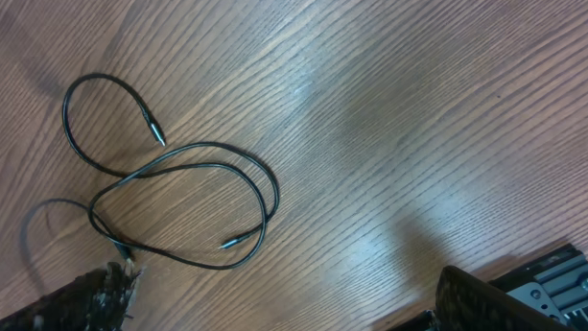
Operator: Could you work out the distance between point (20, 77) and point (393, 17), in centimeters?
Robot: 42.6 cm.
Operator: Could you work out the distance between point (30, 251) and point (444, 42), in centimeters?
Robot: 59.5 cm.
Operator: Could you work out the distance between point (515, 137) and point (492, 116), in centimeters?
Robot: 3.2 cm.
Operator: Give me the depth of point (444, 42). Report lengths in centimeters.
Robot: 29.4 cm.
